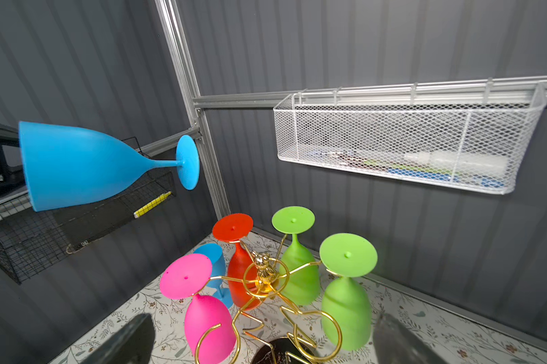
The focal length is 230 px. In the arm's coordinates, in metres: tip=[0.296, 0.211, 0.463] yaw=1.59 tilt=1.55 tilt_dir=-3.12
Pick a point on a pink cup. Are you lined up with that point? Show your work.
Pink cup: at (207, 312)
Where the gripper would land if lowered vertically: below the picture
Error right in the picture ≈ -0.118 m
Error up in the picture ≈ 0.182 m
Picture right, in the arm's axes = (cos(yaw), sin(yaw)) = (cos(1.59), sin(1.59)) = (-0.019, 1.000)
Picture up, in the arm's axes = (-sin(yaw), cos(yaw)) = (-1.000, -0.019)
Move = error right × picture right + error up × picture up = -0.118 × (-0.019, 1.000) + 0.182 × (-1.000, -0.019) = (-0.180, -0.121) m
Goal = tip + move = (0.296, 0.211) + (-0.180, -0.121) = (0.116, 0.090) m
Distance to move = √((-0.180)² + (-0.121)²) = 0.217 m
Lined up (within 0.02 m)? 0.217 ≥ 0.02, so no
